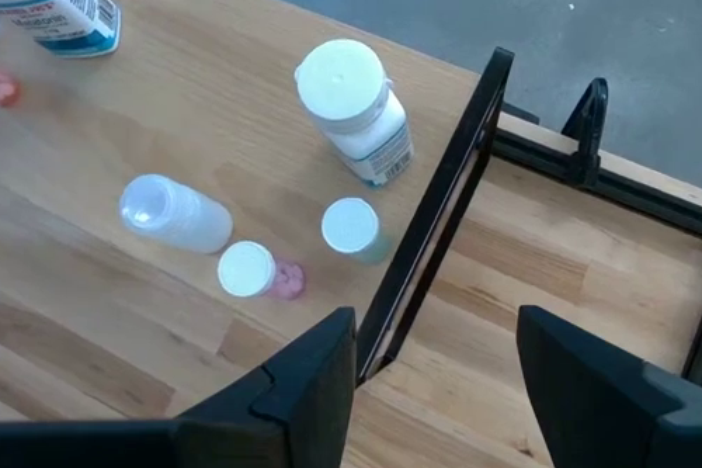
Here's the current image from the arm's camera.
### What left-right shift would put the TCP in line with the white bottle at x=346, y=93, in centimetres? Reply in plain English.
Measured left/right from the fingertips, the white bottle at x=346, y=93 sits 3.5 centimetres left.

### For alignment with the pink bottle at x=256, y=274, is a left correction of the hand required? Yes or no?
Yes

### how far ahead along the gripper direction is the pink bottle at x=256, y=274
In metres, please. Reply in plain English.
Counting only the direction the gripper points, the pink bottle at x=256, y=274 is ahead of the jaw tips by 0.100 metres.

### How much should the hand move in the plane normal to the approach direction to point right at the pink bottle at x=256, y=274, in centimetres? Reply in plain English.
Aligning the claw with the pink bottle at x=256, y=274 in the gripper's own frame takes 7.9 centimetres left and 3.1 centimetres down.

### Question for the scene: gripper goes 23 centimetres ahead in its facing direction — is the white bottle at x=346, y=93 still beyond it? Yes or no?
No

